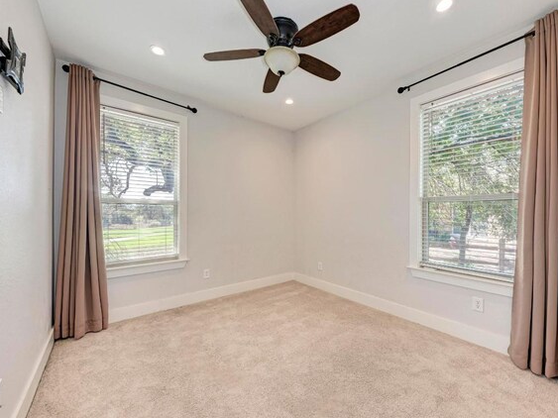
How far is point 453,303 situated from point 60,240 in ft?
12.2

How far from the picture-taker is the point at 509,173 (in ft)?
7.09

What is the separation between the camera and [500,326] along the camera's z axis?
85.2 inches

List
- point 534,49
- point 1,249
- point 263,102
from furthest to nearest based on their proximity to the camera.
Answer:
point 263,102 > point 534,49 > point 1,249

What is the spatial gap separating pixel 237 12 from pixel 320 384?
274 centimetres

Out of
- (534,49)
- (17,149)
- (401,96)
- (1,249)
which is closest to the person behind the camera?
(1,249)

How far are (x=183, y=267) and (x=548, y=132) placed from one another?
3.71 metres

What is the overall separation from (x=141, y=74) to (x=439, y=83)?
122 inches

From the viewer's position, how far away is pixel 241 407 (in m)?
1.60

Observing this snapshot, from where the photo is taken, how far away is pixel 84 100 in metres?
2.57

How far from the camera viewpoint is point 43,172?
211 cm

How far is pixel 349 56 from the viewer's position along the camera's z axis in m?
2.45

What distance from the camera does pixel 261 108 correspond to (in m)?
3.61

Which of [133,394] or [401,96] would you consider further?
[401,96]

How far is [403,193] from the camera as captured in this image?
2889mm

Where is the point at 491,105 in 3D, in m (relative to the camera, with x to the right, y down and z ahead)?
(1.88, -0.92, 2.27)

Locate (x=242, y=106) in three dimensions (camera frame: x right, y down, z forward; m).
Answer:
(-0.49, -1.39, 3.56)

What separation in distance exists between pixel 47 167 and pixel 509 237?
393 centimetres

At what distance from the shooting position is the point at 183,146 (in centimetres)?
332

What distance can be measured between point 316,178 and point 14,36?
11.0 feet

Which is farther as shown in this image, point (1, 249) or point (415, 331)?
point (415, 331)

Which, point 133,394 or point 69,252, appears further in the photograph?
point 69,252

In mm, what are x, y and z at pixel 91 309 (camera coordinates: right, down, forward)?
(-1819, 977, 2591)
